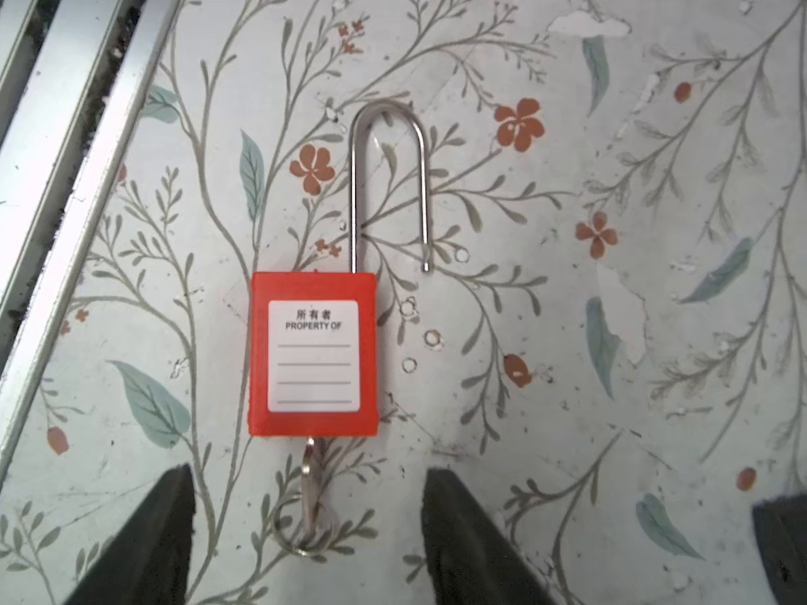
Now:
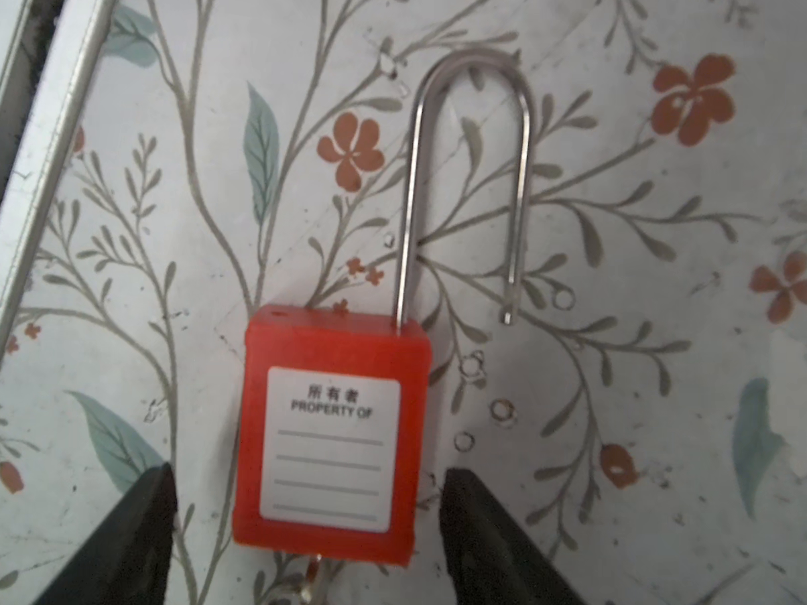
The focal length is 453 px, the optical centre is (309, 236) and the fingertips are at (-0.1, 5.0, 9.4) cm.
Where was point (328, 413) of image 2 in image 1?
[311, 328]
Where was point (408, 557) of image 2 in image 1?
[376, 437]
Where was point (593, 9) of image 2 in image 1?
[452, 76]
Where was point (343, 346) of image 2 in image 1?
[318, 282]
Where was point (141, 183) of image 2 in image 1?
[167, 199]
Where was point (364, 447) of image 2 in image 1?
[338, 350]
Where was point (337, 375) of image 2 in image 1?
[315, 301]
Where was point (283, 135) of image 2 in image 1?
[266, 161]
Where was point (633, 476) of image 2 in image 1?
[528, 377]
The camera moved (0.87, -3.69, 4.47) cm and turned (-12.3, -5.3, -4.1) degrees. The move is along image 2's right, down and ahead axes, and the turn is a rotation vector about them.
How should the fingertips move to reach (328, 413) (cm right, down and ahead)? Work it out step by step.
Match in image 1: (311, 328)
Lens distortion: small
With the camera's turn undone = (311, 328) rotated by (12.3, 5.3, 4.1) degrees = (350, 231)
Shift in y = 231 - 413 = -182 px
Pixels from centre = 231 - 236 = -5 px
Depth = (focal length × move down - pixels from centre × move ahead) / shift = (453 × (-3.69) - (-5) × 4.47) / (-182) = (-1671.57 - (-22.35)) / (-182) = -1649.22 / (-182) = 9.1 cm
Right of the camera ≈ 0.4 cm
Down from the camera ≈ 3.3 cm
From the fingertips = (right, down, depth) - fingertips = (0.4, 3.3, 9.1) - (-0.1, 5.0, 9.4) = (0.5, -1.7, -0.3) cm
Is that point where the fingertips would close? maybe
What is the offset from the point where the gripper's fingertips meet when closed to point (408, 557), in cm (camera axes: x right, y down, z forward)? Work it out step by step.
Match in image 1: (376, 437)
Lens distortion: small
With the camera's turn undone = (376, 437) rotated by (12.3, 5.3, 4.1) degrees = (403, 337)
Shift in y = 337 - 557 = -220 px
Pixels from centre = 337 - 236 = 101 px
Depth = (focal length × move down - pixels from centre × move ahead) / shift = (453 × (-3.69) - 101 × 4.47) / (-220) = (-1671.57 - 451.47) / (-220) = -2123.04 / (-220) = 9.7 cm
Right of the camera ≈ 2.1 cm
Down from the camera ≈ 6.4 cm
From the fingertips = (right, down, depth) - fingertips = (2.1, 6.4, 9.7) - (-0.1, 5.0, 9.4) = (2.2, 1.4, 0.3) cm
Is that point where the fingertips would close? maybe
